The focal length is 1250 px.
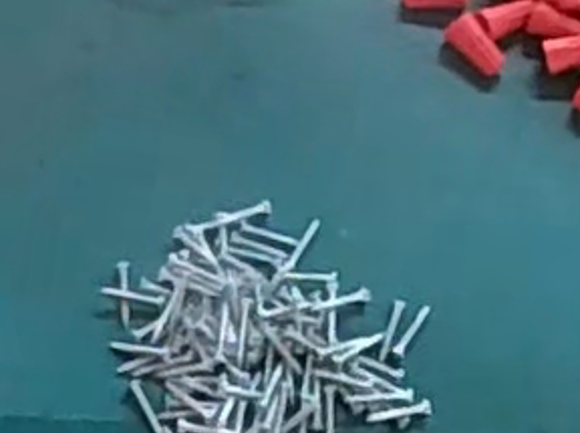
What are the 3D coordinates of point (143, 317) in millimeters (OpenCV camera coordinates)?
(-47, 32, 405)

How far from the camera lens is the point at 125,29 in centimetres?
44.8

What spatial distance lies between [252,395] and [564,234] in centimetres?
12.1

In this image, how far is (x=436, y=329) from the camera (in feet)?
1.342

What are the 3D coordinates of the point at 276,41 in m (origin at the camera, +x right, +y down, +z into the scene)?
(-0.005, -0.063, 0.450)

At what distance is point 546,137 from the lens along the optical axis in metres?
0.442

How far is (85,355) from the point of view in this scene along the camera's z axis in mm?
402

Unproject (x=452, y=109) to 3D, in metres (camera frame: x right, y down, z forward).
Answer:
(0.057, -0.038, 0.446)

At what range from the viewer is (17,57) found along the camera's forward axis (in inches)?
17.42

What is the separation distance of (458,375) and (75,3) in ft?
0.620

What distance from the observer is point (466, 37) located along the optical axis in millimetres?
446

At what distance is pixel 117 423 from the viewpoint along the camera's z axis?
39.4 centimetres

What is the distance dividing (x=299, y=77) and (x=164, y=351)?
112 mm

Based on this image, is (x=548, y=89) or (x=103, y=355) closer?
(x=103, y=355)

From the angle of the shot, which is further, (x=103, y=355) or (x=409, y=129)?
(x=409, y=129)

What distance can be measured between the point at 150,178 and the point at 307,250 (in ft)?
0.194

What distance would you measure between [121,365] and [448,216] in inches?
4.77

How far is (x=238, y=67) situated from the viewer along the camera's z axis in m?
0.445

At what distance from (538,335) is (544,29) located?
0.365 ft

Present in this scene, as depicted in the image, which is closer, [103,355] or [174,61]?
[103,355]

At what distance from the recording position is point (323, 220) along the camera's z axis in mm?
424
